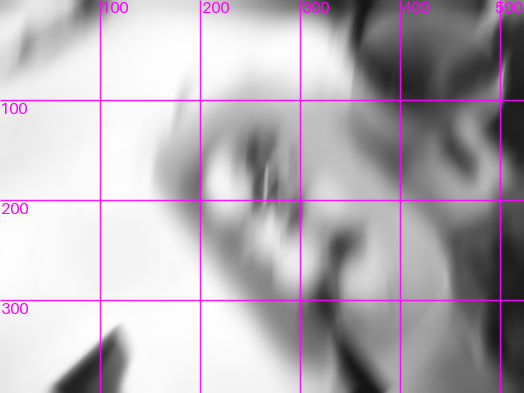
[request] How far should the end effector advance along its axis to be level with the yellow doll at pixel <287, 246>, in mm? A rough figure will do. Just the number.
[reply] 123
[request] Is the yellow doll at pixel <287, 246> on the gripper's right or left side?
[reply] right
